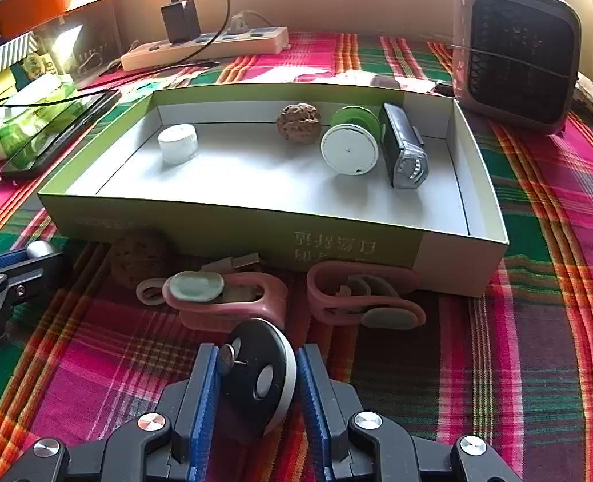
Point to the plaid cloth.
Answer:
(572,341)

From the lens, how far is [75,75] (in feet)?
1.563

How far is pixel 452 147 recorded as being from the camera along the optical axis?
0.218 meters

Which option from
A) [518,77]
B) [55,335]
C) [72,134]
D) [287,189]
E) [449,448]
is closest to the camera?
[449,448]

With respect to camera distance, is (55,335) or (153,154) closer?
(55,335)

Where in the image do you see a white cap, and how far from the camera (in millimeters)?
(177, 142), 222 millimeters

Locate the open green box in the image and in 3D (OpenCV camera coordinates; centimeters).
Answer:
[233, 226], at (-2.6, -0.6, 14.5)

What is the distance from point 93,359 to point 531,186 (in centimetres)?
28.1

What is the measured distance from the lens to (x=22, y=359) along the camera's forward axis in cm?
13.0

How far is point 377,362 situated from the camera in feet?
0.426

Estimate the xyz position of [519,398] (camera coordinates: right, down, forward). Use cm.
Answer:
(9.3, 6.1, 11.2)

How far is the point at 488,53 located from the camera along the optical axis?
22.6 centimetres

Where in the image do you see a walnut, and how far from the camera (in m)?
(139, 259), 0.144 m

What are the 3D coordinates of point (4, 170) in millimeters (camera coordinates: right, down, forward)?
(-288, -79, 257)

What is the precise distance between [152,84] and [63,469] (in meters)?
0.430

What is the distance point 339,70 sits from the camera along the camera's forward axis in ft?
1.182

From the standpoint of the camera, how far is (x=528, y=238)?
6.72 inches

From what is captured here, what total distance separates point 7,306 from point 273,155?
0.179 metres

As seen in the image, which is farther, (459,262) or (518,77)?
(518,77)

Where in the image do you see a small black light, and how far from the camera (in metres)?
[402,152], 0.181 metres

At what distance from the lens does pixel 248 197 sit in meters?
0.200

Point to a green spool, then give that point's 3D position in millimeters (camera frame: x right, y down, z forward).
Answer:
(351, 139), at (32, -57, 193)

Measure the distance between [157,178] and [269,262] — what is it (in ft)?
0.382
